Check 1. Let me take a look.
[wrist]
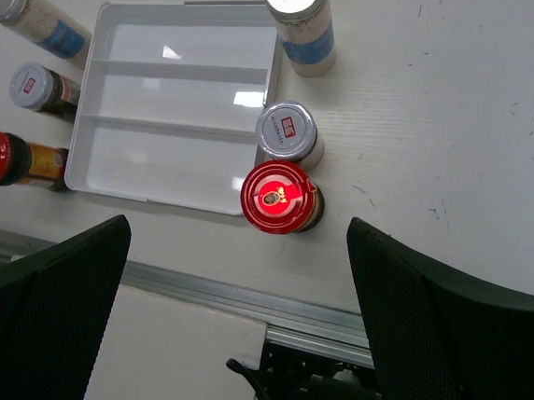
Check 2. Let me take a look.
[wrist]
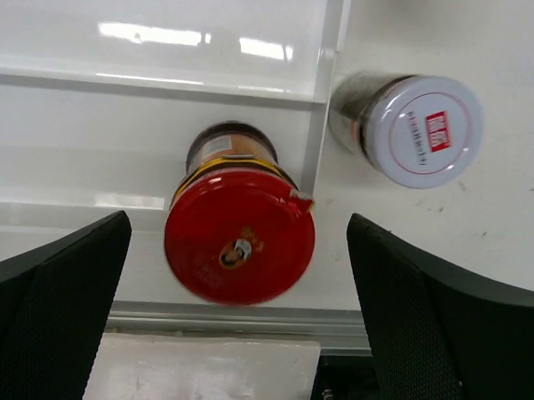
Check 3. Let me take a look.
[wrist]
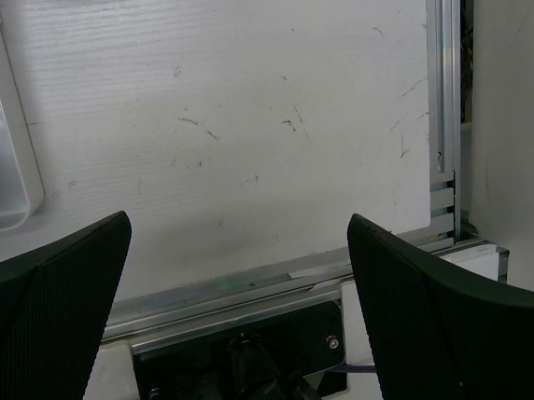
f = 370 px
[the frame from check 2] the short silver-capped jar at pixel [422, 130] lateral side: right
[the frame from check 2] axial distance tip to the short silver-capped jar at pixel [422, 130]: 0.061 m
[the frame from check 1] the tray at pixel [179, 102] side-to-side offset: left: 0.098 m
